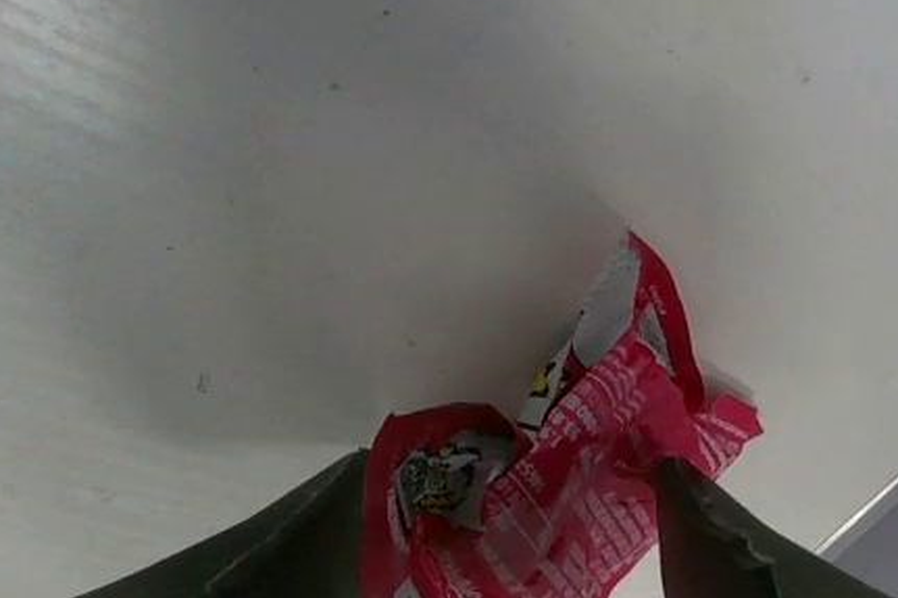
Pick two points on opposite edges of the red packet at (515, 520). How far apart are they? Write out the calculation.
Physical span ≈ 5.2 cm
Edge pixels: (384, 427), (611, 589)
Span in pixels = sqrt((611 - 384)^2 + (589 - 427)^2) = 279 px
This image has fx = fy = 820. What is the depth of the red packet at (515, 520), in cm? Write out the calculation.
Distance = focal length * physical span / span in pixels = 820 * 5.2 / 279 = 15.3 cm
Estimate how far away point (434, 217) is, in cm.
12.8
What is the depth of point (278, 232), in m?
0.123
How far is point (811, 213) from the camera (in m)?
0.147
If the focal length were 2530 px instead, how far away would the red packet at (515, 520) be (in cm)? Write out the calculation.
Distance = focal length * physical span / span in pixels = 2530 * 5.2 / 279 = 47.2 cm
